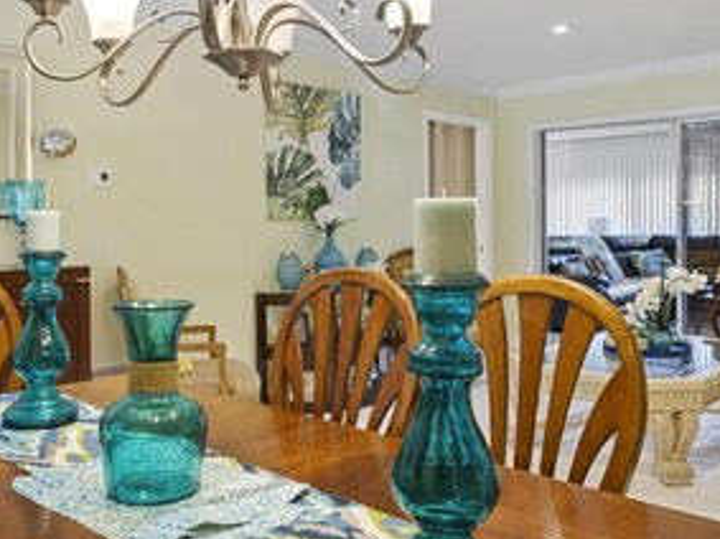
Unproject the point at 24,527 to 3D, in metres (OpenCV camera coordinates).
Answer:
(-0.47, 0.36, 1.03)

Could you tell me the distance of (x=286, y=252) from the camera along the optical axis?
4.76 metres

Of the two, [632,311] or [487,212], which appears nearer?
[632,311]

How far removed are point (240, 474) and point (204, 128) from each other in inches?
127

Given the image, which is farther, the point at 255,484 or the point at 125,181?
the point at 125,181

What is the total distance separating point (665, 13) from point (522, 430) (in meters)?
3.79

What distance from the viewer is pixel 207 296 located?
426 centimetres

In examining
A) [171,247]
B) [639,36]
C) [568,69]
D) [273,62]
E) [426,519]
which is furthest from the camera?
[568,69]

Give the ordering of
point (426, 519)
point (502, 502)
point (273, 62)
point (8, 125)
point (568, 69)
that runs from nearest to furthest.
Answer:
point (426, 519) → point (502, 502) → point (273, 62) → point (8, 125) → point (568, 69)

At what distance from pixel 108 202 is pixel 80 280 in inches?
26.5

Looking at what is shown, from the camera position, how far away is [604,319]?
137 cm

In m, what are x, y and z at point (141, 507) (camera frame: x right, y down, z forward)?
(-0.33, 0.35, 1.10)

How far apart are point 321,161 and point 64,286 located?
228 centimetres

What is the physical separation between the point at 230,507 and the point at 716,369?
308cm

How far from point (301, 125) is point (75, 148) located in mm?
1692

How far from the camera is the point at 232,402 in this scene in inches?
69.2

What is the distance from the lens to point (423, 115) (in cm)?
593

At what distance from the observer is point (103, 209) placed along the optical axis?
12.1 feet

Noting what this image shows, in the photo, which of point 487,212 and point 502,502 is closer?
point 502,502

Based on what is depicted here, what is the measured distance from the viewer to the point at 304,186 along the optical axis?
4.86m

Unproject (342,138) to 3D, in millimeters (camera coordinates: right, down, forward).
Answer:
(-142, -921, 5193)

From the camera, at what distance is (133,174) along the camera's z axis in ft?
12.5

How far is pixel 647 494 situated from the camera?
334 cm
